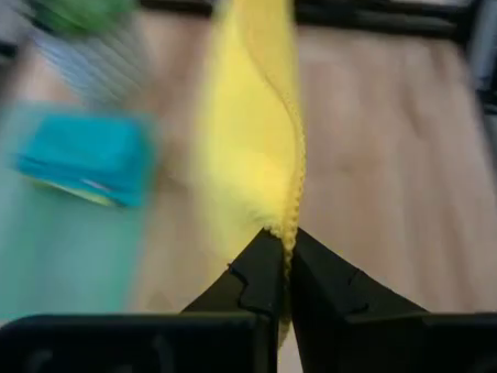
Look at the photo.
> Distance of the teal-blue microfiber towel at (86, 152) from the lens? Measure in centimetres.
Approximately 42.0 centimetres
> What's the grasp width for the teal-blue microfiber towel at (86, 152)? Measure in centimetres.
Approximately 10.0 centimetres
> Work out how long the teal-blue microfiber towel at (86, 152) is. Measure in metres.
Approximately 0.149 metres
